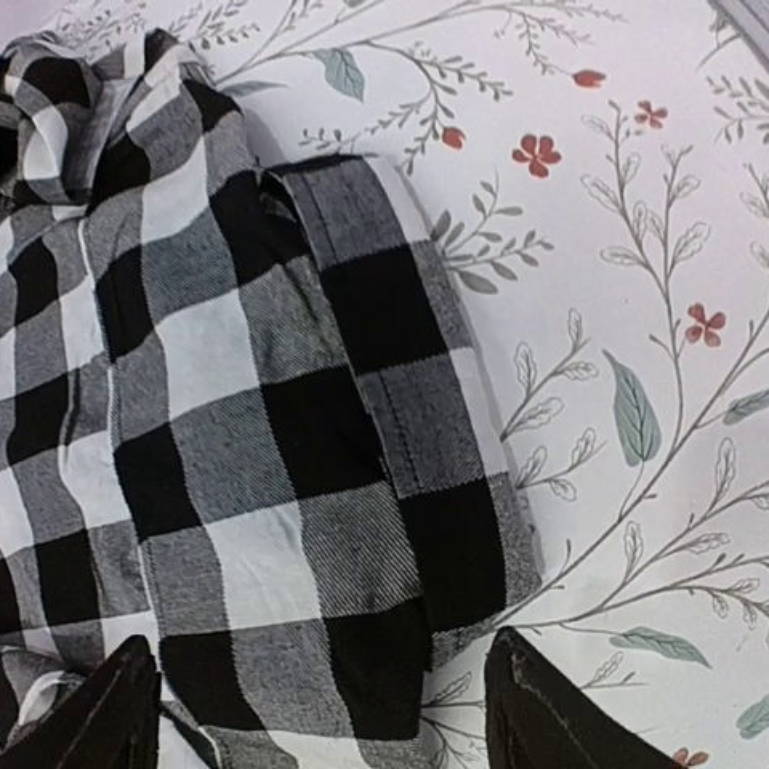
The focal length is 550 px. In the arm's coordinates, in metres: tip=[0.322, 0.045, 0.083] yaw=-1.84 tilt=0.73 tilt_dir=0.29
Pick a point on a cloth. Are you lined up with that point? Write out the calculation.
Cloth: pixel (162, 401)
Spot straight below the gripper: (412, 591)
Error right in the image ≈ -0.095 m
Error up in the image ≈ 0.063 m
Image right, in the arm's axes = (cos(yaw), sin(yaw)) = (cos(-1.84), sin(-1.84)) = (-0.266, -0.964)
Image up, in the arm's axes = (-sin(yaw), cos(yaw)) = (0.964, -0.266)
Move = error right × image right + error up × image up = -0.095 × (-0.266, -0.964) + 0.063 × (0.964, -0.266) = (0.086, 0.075) m
Goal = tip + move = (0.322, 0.045) + (0.086, 0.075) = (0.408, 0.120) m
Length of the move = √(0.086² + 0.075²) = 0.114 m
Lined up (within 0.02 m)? 0.114 ≥ 0.02, so no
